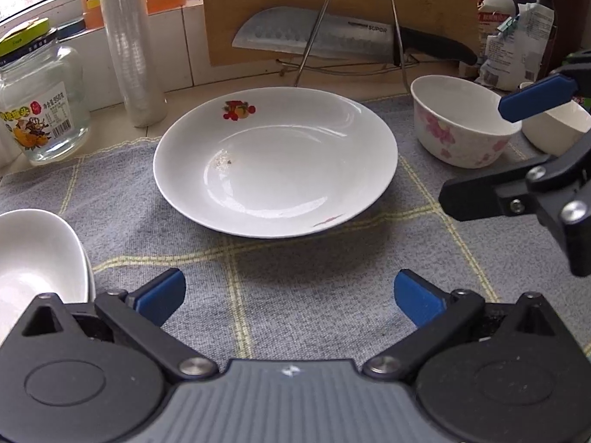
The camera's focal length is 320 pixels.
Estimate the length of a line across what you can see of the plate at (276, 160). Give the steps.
Physical size ≈ 17.0 cm
Opposite edges: (152, 167), (398, 159)
Size in the image = sqrt((398 - 152)^2 + (167 - 159)^2) = 246 px
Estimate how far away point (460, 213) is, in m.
0.114
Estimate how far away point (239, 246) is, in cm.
20.0
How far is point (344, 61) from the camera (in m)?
0.347
